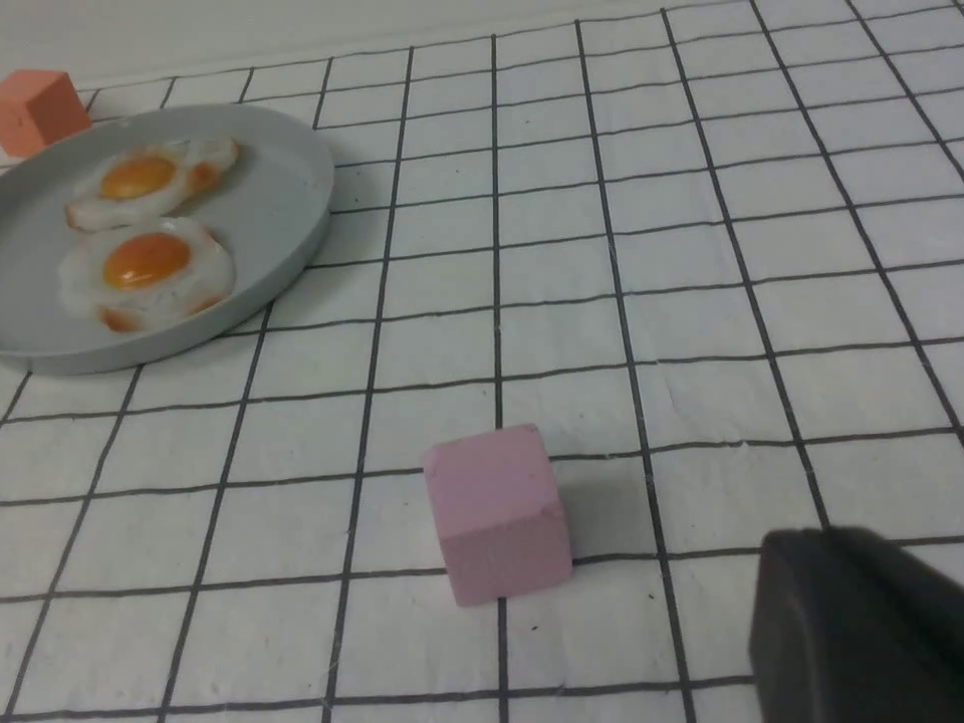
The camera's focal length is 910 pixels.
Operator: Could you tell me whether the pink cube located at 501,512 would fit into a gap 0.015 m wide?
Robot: No
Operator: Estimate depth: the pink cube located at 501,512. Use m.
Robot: 0.243
